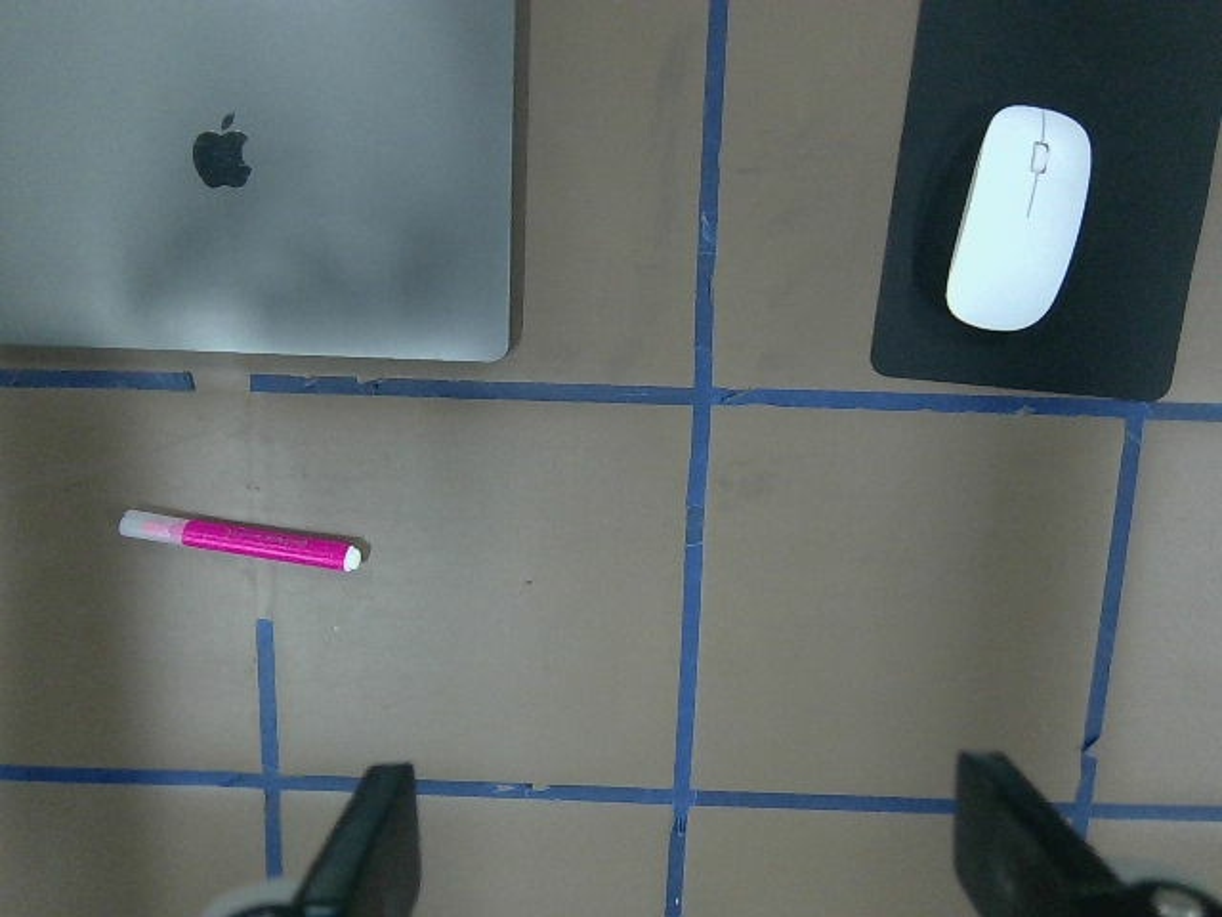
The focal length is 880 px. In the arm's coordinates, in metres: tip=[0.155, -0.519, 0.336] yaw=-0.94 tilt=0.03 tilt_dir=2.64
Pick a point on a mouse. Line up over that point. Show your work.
Mouse: at (1020, 224)
Where the gripper would land: (656, 497)
Gap right in the image ≈ 0.185 m
Gap up in the image ≈ 0.143 m
Image right, in the arm's axes = (cos(yaw), sin(yaw)) = (cos(-0.94), sin(-0.94)) = (0.590, -0.808)
Image up, in the arm's axes = (-sin(yaw), cos(yaw)) = (0.808, 0.590)
Move = gap right × image right + gap up × image up = 0.185 × (0.590, -0.808) + 0.143 × (0.808, 0.590) = (0.225, -0.065) m
New position = tip + move = (0.155, -0.519) + (0.225, -0.065) = (0.380, -0.584) m
Distance to move = √(0.225² + (-0.065)²) = 0.234 m
Lined up already (within 0.02 m)? 0.234 ≥ 0.02, so no
